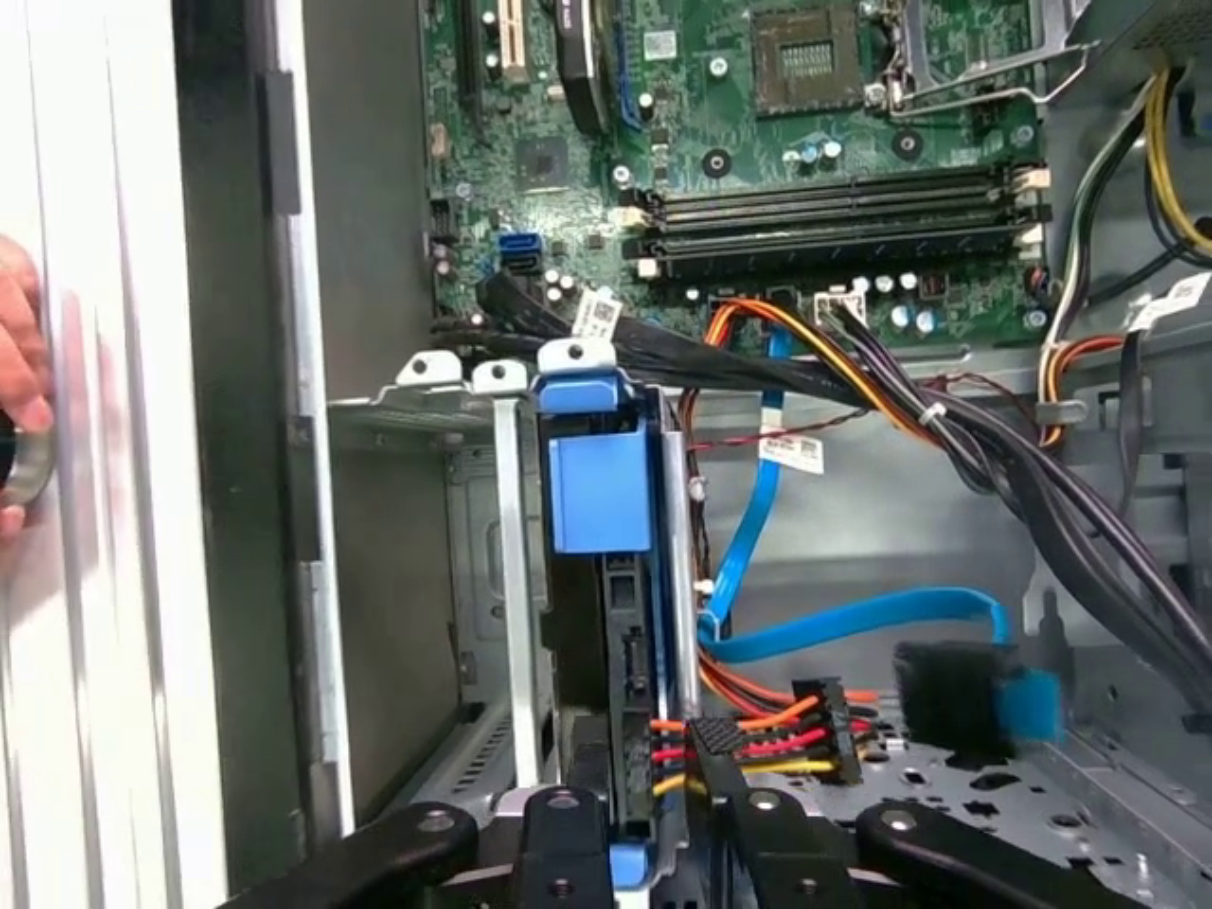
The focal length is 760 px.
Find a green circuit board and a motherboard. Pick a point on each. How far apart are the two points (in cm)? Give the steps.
Green circuit board: pixel (519, 171), depth: about 31.3 cm
Motherboard: pixel (684, 156), depth: about 30.7 cm
Gap in the image plane: about 6.8 cm
Depth gap = 31.3 - 30.7 = 0.6 cm
Distance = sqrt(gap in the image plane^2 + depth gap^2) = sqrt(6.8^2 + 0.6^2) = 6.8 cm
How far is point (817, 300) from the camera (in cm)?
28.0
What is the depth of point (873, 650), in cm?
31.7
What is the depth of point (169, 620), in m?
0.352
